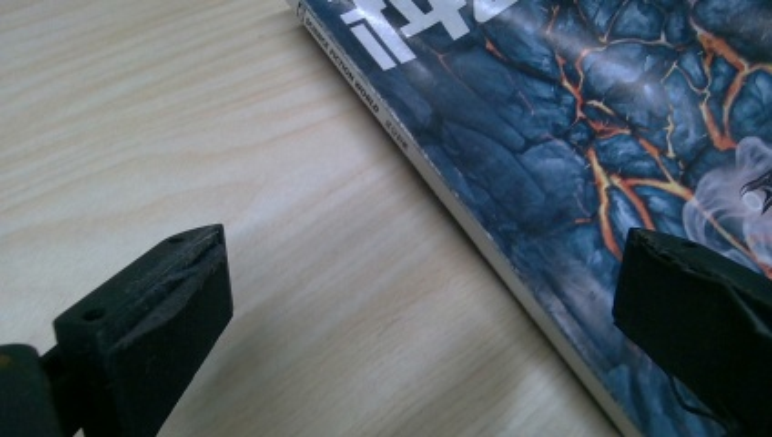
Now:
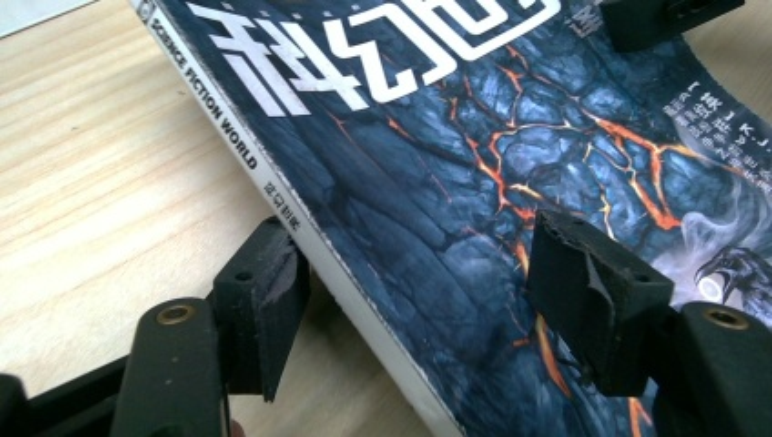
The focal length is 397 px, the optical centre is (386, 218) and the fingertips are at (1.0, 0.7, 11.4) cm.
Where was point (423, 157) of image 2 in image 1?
[512, 75]
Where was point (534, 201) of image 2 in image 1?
[607, 116]
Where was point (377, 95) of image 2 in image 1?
[479, 14]
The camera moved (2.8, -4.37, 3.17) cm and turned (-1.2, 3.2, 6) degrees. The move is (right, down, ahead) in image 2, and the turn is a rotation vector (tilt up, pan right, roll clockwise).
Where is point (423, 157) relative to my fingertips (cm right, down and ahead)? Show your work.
In image 1: (512, 75)
Lens distortion: small
Without the rotation = (512, 75) rotated by (1.2, -3.2, -6) degrees = (473, 57)
Parallax in y = 57 - 157 = -100 px
Pixels from centre = 57 - 218 = -161 px
Depth = (focal length * move down - pixels from centre * move ahead) / parallax = (397 * (-4.37) - (-161) * 3.17) / (-100) = (-1734.89 - (-510.37)) / (-100) = -1224.52 / (-100) = 12.2 cm
Right of the camera = (x - centre x) * depth / focal length = (423 - 386) * 12.2 / 397 = 1.1 cm
Down from the camera = (y - centre y) * depth / focal length = (157 - 218) * 12.2 / 397 = -1.9 cm
Offset = (right, down, depth) - fingertips = (1.1, -1.9, 12.2) - (1.0, 0.7, 11.4) = (0.1, -2.6, 0.8) cm
Would closing now pinch that exact spot? no
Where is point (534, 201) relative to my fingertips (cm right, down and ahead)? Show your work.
In image 1: (607, 116)
Lens distortion: small
Without the rotation = (607, 116) rotated by (1.2, -3.2, -6) degrees = (568, 89)
Parallax in y = 89 - 201 = -112 px
Pixels from centre = 89 - 218 = -129 px
Depth = (focal length * move down - pixels from centre * move ahead) / parallax = (397 * (-4.37) - (-129) * 3.17) / (-112) = (-1734.89 - (-408.93)) / (-112) = -1325.96 / (-112) = 11.8 cm
Right of the camera = (x - centre x) * depth / focal length = (534 - 386) * 11.8 / 397 = 4.4 cm
Down from the camera = (y - centre y) * depth / focal length = (201 - 218) * 11.8 / 397 = -0.5 cm
Offset = (right, down, depth) - fingertips = (4.4, -0.5, 11.8) - (1.0, 0.7, 11.4) = (3.4, -1.2, 0.4) cm
Would closing now pinch that exact spot? maybe
